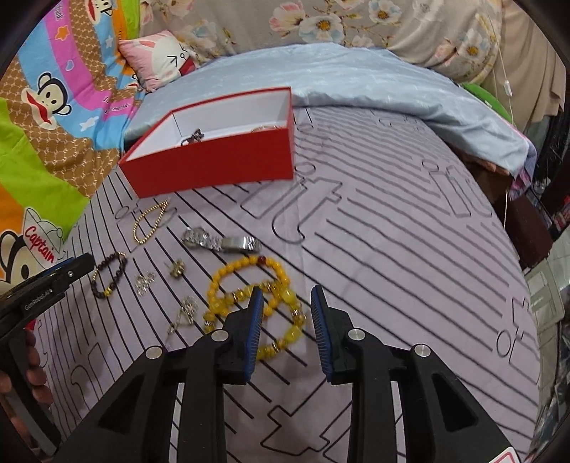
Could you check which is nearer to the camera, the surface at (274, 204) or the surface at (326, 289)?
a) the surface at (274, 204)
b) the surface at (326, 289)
b

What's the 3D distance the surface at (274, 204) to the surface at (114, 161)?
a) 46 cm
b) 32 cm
a

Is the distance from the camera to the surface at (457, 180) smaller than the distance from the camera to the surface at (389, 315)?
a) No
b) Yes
a

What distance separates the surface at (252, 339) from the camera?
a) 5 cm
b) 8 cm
b

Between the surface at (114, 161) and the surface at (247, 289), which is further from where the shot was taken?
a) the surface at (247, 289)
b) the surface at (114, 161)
b

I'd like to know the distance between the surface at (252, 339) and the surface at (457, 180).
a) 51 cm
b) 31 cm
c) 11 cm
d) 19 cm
b

